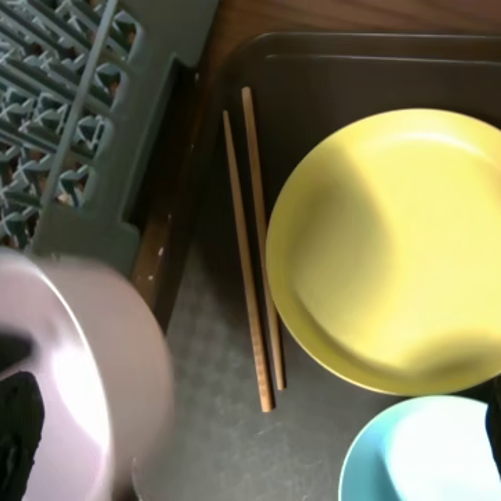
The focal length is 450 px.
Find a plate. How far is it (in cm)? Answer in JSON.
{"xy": [419, 242], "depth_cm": 30.4}
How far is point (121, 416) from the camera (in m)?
0.171
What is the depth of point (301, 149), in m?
0.352
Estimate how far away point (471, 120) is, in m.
0.291
